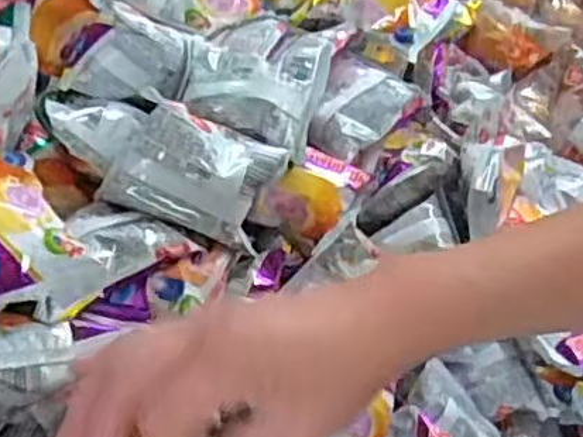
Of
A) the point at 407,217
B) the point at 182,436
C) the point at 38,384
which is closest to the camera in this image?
the point at 182,436

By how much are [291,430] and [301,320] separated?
47mm

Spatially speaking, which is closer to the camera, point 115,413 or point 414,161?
point 115,413

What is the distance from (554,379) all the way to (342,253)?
0.194 metres

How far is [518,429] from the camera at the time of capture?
1.813 feet

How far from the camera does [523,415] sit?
21.88 inches

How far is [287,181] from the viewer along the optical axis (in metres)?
0.531

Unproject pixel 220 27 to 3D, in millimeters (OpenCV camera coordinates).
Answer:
(-47, -134, 600)

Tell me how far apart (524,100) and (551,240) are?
0.514 meters

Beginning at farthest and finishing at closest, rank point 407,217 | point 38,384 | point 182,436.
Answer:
point 407,217, point 38,384, point 182,436

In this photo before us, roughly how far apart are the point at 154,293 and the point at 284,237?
98 mm

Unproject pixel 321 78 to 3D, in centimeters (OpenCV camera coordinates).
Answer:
(2.0, -8.6, 51.7)

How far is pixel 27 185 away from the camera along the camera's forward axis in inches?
17.68

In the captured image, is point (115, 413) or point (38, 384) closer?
point (115, 413)

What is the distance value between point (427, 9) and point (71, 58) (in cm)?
28.5

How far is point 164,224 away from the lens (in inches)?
19.63

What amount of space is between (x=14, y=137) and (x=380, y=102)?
0.775 feet

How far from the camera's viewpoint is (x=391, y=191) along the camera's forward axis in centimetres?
56.5

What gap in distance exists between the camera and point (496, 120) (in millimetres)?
566

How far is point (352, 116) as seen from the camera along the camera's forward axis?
569 millimetres

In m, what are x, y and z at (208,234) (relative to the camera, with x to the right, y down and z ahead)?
(-0.047, 0.010, 0.503)

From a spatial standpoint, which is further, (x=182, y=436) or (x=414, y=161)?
(x=414, y=161)

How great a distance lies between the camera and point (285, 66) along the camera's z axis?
52.1 centimetres
